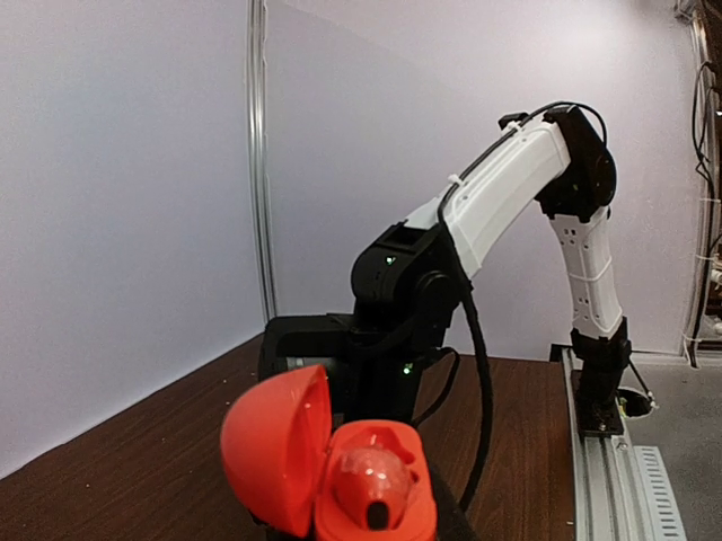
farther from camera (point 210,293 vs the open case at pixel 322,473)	Point 210,293.
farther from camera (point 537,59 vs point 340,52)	Point 340,52.
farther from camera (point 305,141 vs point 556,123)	Point 305,141.
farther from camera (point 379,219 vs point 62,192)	Point 379,219.
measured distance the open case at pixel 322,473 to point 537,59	81 centimeters.
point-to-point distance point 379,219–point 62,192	64 centimeters.
